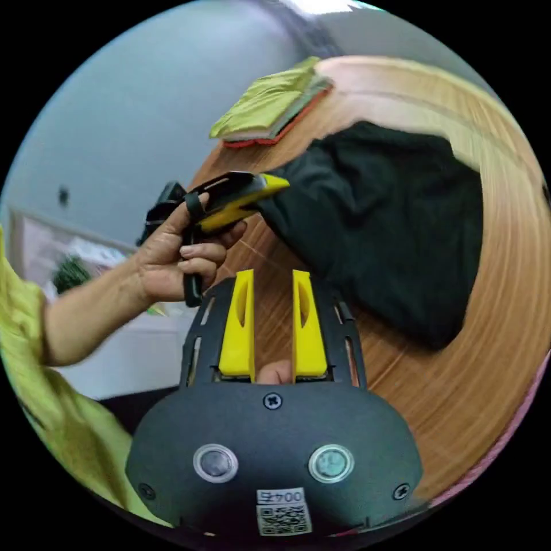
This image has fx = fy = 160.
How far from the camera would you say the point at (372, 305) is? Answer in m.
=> 0.139 m.
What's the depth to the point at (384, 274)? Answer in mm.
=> 137 mm.
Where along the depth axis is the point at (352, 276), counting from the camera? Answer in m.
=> 0.153 m.
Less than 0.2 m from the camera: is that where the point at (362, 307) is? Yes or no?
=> Yes.
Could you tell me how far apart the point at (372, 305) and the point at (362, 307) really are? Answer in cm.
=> 1.1 cm.
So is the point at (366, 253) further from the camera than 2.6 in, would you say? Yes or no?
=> Yes.
